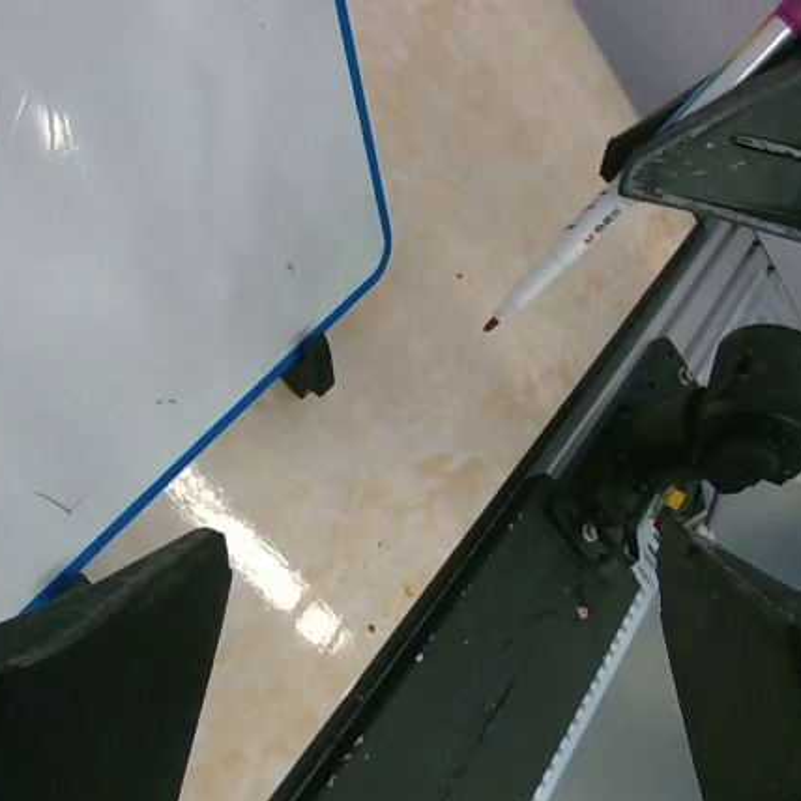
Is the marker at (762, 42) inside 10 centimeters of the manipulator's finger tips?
No.
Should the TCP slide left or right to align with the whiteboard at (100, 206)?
left
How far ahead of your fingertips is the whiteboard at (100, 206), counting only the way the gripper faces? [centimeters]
13.6
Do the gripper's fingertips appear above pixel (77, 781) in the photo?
Yes.
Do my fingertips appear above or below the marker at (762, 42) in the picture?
Below.
